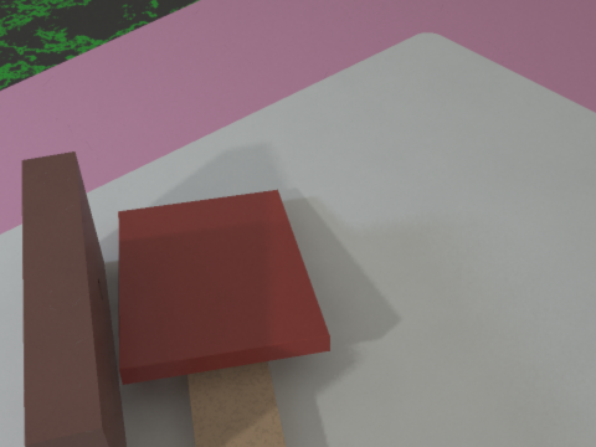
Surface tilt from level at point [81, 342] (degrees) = 0
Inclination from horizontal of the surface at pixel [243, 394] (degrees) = 0
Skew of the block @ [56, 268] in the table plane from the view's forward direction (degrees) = 16
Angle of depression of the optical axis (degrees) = 44
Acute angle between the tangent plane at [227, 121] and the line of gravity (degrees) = 89
